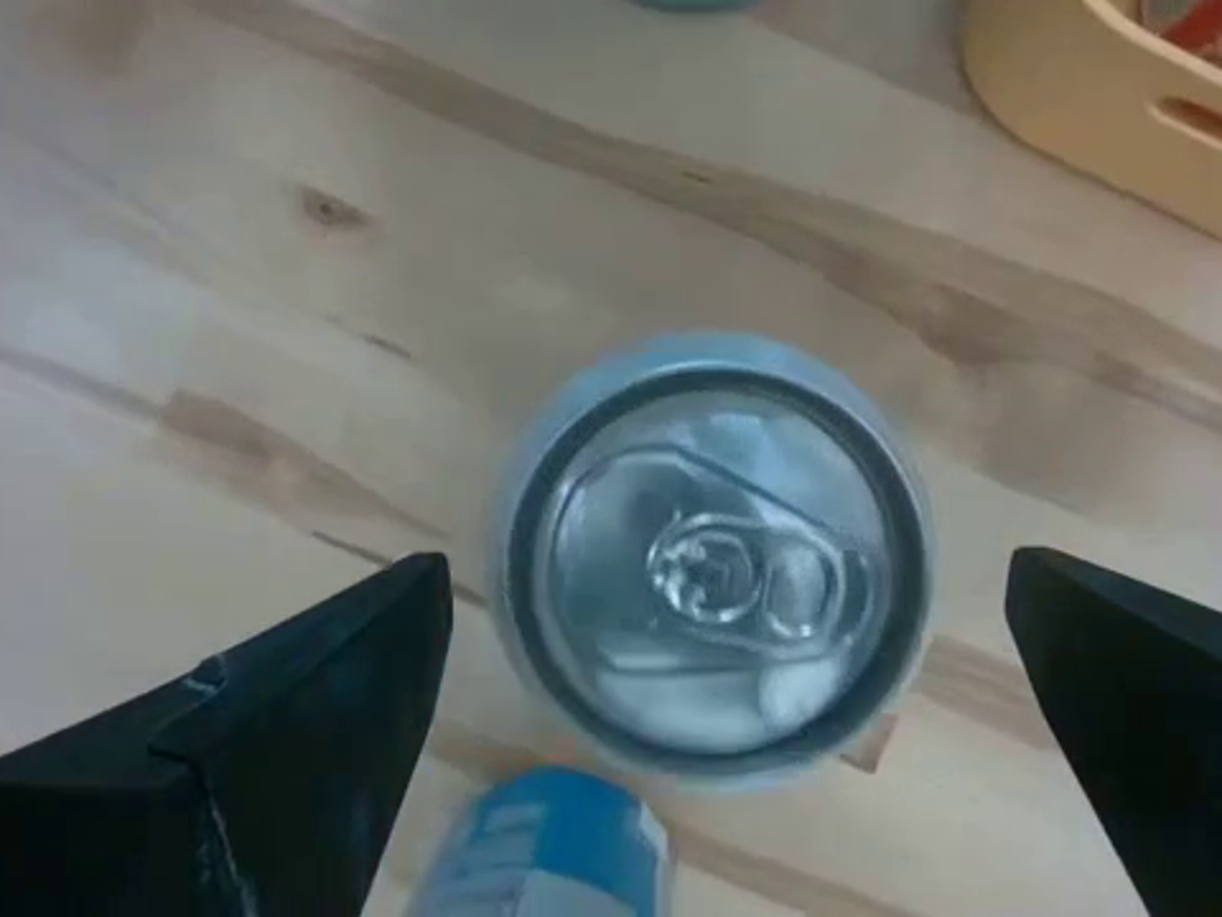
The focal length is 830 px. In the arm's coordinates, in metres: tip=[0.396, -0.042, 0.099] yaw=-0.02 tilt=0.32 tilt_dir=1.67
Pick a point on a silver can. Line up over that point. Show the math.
Silver can: pixel (714, 546)
Spot straight below the gripper: (751, 596)
Offset right in the picture ≈ -0.005 m
Offset up in the picture ≈ 0.007 m
Picture right, in the arm's axes = (cos(yaw), sin(yaw)) = (cos(-0.02), sin(-0.02)) = (1.000, -0.020)
Picture up, in the arm's axes = (-sin(yaw), cos(yaw)) = (0.020, 1.000)
Move = offset right × picture right + offset up × picture up = -0.005 × (1.000, -0.020) + 0.007 × (0.020, 1.000) = (-0.005, 0.007) m
New position = tip + move = (0.396, -0.042) + (-0.005, 0.007) = (0.391, -0.035) m
Length of the move = √((-0.005)² + 0.007²) = 0.009 m
Lined up before the move (within 0.02 m)? 0.009 < 0.02, so yes
